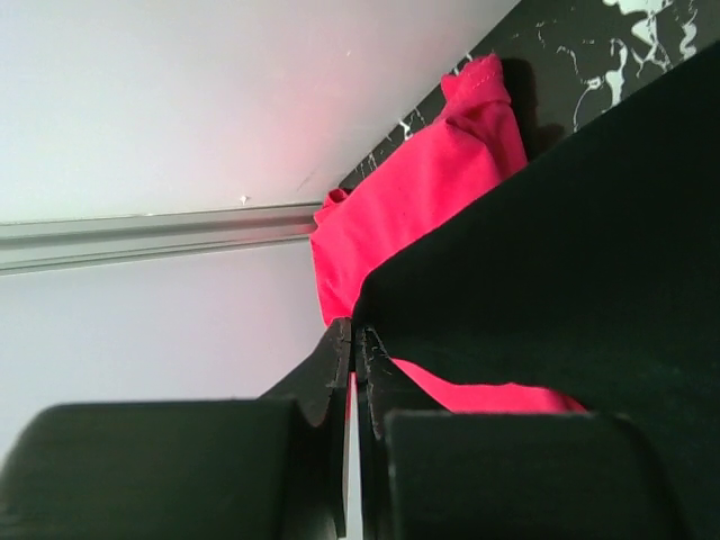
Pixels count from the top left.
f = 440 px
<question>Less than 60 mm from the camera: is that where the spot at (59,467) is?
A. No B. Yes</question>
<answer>B</answer>
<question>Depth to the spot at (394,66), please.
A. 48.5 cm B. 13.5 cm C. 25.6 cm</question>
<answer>C</answer>
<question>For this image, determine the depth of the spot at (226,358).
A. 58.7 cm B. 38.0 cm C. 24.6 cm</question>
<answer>B</answer>
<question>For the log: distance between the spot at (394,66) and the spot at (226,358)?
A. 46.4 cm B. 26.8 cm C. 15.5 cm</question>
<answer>B</answer>
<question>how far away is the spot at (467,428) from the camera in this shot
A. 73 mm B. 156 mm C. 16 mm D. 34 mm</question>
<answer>D</answer>
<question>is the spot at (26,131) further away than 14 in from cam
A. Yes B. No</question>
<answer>B</answer>
